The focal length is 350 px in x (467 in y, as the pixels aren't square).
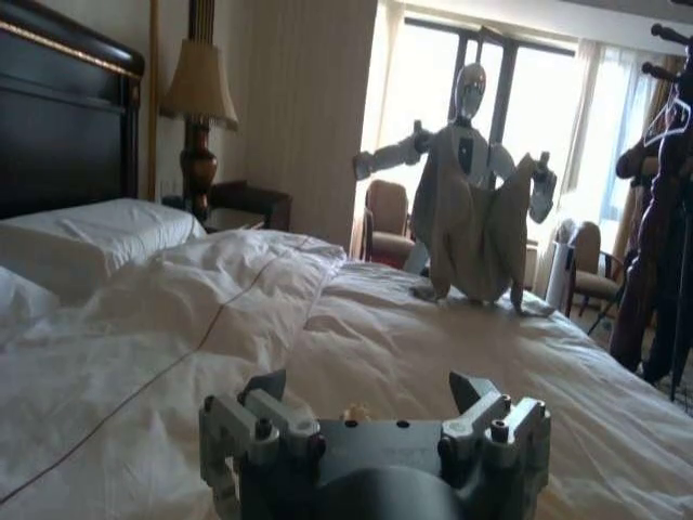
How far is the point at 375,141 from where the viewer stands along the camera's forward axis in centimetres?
432.1

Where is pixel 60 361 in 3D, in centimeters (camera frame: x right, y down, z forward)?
(-49.1, 12.4, 58.5)

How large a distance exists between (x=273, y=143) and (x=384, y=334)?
2794mm

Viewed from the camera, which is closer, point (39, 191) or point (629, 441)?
point (629, 441)

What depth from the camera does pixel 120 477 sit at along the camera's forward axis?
1.340ft

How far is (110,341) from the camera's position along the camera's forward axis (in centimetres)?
67.5

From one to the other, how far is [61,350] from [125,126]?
1.374 metres

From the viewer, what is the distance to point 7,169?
117.4 centimetres

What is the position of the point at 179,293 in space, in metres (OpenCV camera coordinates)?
(-0.416, 0.054, 0.842)

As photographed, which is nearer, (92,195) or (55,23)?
(55,23)

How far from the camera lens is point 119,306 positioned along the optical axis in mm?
797

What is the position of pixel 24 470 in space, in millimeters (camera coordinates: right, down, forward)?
(-359, 170, 383)

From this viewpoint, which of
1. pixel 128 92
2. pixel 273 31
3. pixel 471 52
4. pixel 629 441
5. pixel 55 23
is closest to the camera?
pixel 629 441

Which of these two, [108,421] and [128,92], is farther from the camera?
[128,92]

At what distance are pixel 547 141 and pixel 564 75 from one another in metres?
0.651

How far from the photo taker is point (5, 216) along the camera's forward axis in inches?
46.75

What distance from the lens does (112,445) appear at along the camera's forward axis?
1.436 feet

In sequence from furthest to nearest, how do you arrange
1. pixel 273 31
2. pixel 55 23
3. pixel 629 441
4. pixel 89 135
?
pixel 273 31 > pixel 89 135 > pixel 55 23 > pixel 629 441

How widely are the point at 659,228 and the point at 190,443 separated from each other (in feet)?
5.256

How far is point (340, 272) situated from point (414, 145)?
0.628 m

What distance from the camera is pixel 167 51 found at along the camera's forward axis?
2.027m

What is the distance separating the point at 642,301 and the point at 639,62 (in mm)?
4144

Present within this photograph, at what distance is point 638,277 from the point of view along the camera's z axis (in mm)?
1341
